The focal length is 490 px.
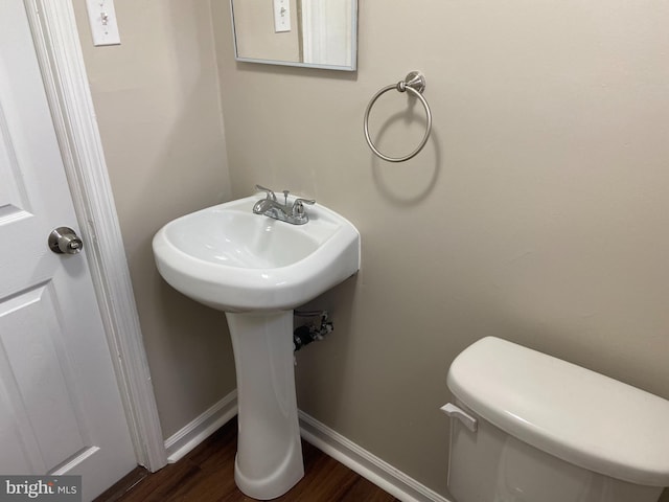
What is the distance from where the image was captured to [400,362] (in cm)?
135

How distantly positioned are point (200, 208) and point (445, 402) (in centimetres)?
92

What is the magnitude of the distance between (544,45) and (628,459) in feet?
2.35

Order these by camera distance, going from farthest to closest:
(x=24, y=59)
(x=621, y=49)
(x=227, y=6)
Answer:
(x=227, y=6) → (x=24, y=59) → (x=621, y=49)

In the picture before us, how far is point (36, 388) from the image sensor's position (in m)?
1.27

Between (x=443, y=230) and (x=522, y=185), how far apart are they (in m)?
0.21

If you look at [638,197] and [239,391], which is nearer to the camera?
[638,197]

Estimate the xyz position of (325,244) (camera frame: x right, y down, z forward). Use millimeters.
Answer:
(-22, -17, 1203)

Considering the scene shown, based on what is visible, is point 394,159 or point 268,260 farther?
point 268,260

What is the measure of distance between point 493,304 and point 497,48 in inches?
21.4

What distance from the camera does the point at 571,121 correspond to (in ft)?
2.95

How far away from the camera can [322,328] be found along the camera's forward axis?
4.73 feet

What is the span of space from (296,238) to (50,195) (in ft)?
1.98

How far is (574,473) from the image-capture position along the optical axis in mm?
825

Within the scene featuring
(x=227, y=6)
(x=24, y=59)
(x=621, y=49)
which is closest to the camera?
(x=621, y=49)

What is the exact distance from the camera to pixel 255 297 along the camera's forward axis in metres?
1.06

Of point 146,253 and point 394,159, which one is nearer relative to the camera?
point 394,159

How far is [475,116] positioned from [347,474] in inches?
47.1

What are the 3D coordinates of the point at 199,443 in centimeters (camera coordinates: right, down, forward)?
(-48, 68, 172)

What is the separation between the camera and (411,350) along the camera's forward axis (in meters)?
1.31

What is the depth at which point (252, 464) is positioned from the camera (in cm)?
149

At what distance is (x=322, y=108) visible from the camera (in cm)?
124

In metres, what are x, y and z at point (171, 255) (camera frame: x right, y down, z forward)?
(-0.38, 0.01, 1.15)
